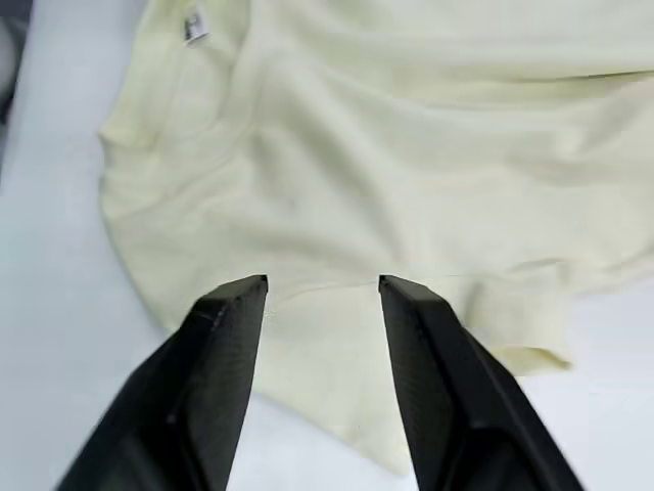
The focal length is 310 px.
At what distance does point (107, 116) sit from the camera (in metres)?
0.188

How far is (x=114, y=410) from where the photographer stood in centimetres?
5.8

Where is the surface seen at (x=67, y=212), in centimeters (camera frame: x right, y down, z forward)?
(-14.9, -2.9, 17.8)

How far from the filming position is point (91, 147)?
7.30 inches

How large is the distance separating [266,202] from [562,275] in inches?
7.18

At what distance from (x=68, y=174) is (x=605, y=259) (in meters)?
0.326

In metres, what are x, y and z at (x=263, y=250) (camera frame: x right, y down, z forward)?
(-0.038, -0.007, 0.182)

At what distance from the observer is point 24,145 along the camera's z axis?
0.182m

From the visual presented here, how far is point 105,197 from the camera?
7.03 inches

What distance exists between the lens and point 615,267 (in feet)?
0.622

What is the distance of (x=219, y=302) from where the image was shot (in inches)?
2.84

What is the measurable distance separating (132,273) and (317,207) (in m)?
0.110

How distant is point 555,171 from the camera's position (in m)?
0.197

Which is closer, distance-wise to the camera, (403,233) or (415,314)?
(415,314)

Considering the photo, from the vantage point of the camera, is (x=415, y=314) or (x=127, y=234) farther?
(x=127, y=234)

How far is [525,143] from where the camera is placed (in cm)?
19.4

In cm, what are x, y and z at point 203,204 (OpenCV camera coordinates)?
(-7.2, -3.4, 18.1)

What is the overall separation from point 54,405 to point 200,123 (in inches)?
6.90

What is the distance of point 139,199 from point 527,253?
0.766 ft

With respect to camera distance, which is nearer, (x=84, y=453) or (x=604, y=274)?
(x=84, y=453)

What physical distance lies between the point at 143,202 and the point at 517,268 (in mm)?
224
